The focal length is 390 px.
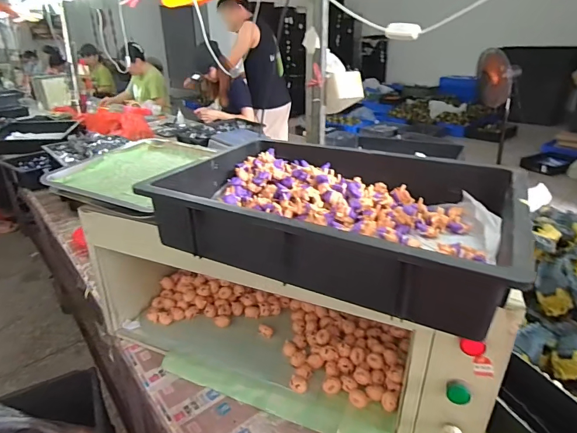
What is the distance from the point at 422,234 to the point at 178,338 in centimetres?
49.3

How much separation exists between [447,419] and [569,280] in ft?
1.156

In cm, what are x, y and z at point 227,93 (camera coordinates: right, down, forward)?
(-37.8, -75.7, 240.8)

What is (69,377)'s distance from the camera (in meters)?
1.024

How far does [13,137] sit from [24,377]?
1497mm

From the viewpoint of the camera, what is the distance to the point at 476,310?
14.46 inches

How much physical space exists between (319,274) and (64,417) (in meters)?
0.957

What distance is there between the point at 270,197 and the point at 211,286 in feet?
0.958

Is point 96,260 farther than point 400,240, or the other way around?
point 96,260

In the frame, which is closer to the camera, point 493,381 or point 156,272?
point 493,381

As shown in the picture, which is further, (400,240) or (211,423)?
(211,423)

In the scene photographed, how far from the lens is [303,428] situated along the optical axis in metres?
0.602

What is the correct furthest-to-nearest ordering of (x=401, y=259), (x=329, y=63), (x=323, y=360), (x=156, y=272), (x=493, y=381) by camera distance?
(x=329, y=63)
(x=156, y=272)
(x=323, y=360)
(x=493, y=381)
(x=401, y=259)

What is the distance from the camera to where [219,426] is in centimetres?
60.4

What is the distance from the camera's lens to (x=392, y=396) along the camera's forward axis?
61.3 centimetres

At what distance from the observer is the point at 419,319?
387 mm

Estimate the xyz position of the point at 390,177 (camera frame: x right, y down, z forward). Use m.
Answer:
(0.163, -0.062, 0.629)

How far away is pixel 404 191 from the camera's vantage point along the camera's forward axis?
616 millimetres

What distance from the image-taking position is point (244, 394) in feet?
2.094

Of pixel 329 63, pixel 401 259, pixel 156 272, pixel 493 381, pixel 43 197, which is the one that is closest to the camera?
pixel 401 259

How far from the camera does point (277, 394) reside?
632 mm

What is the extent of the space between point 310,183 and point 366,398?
0.348 meters

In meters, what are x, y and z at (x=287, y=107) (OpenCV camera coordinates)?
(-0.008, -0.780, 2.796)
